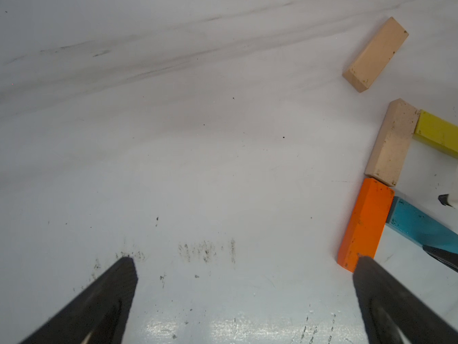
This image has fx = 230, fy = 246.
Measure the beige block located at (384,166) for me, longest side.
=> 88 millimeters or so.
